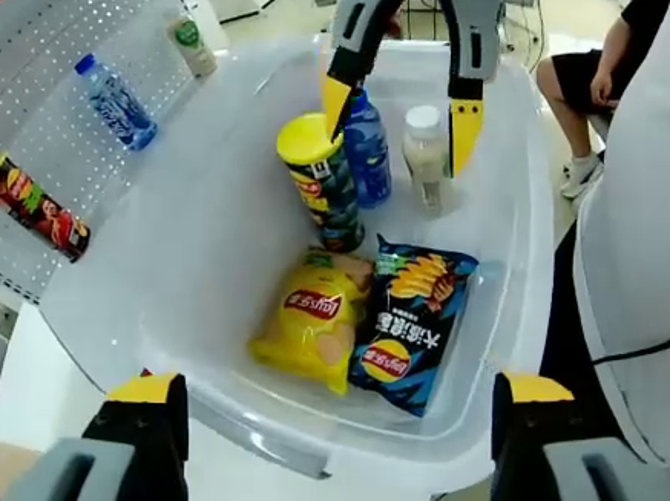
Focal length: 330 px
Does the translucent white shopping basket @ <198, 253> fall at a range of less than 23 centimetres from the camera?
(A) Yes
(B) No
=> B
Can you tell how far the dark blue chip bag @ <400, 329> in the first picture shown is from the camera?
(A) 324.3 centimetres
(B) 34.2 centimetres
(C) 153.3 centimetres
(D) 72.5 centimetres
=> B
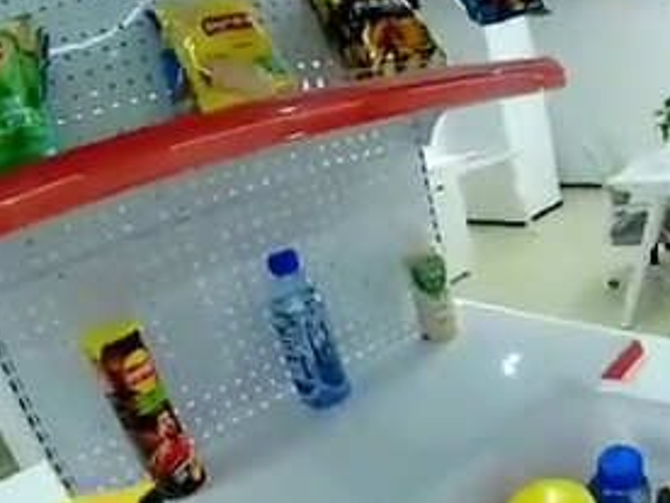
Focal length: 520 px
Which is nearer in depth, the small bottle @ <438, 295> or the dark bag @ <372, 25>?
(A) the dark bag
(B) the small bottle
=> A
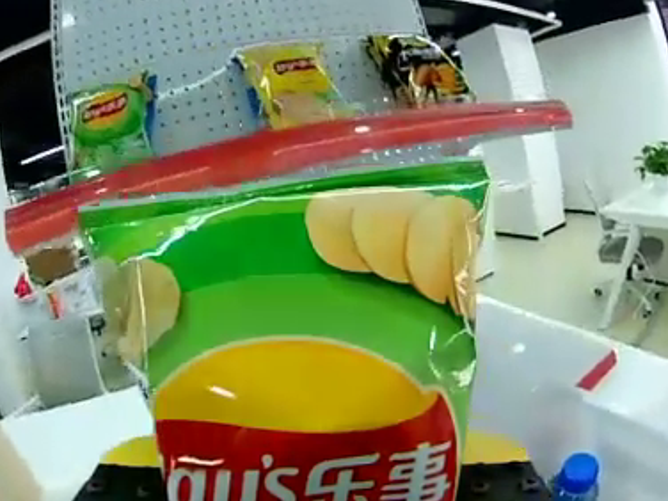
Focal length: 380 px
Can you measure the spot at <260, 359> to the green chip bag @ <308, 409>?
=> 1.3 centimetres
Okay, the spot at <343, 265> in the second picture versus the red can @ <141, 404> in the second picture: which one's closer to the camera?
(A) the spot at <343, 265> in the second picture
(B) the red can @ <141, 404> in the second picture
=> B
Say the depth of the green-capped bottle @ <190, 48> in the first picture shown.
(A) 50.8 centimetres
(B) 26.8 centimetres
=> A
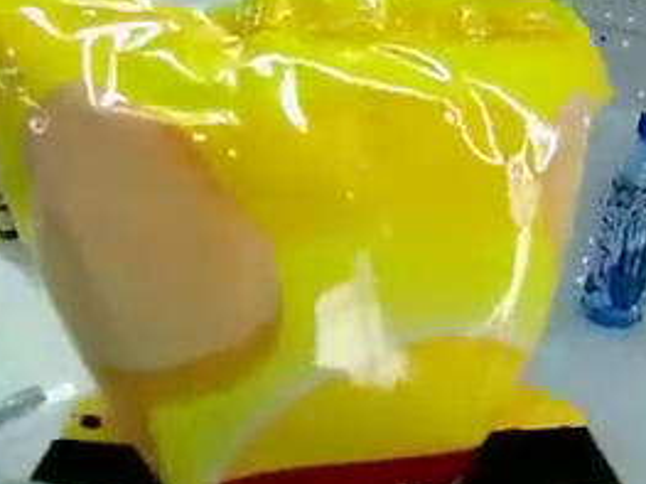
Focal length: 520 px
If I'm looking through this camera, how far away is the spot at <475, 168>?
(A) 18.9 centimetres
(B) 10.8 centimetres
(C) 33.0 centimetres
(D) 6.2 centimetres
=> D
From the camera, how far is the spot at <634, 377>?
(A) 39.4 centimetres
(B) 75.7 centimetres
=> A
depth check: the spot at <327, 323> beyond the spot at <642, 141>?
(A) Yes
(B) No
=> B
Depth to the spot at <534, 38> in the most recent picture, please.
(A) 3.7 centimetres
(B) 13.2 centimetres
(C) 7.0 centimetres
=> C
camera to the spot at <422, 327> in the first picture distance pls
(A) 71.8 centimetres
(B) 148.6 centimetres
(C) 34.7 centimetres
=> C
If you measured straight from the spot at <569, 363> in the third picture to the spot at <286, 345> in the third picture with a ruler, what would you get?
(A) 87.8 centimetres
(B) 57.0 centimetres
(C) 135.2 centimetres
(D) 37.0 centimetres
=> B
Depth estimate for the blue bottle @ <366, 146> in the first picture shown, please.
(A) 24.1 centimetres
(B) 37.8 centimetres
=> B
